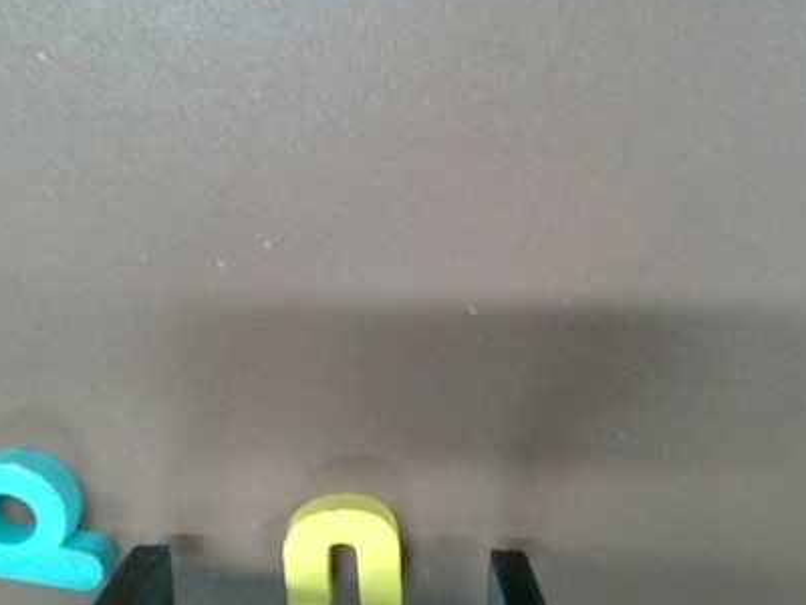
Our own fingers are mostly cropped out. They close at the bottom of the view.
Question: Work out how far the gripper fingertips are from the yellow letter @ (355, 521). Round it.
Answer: ~0.02 m.

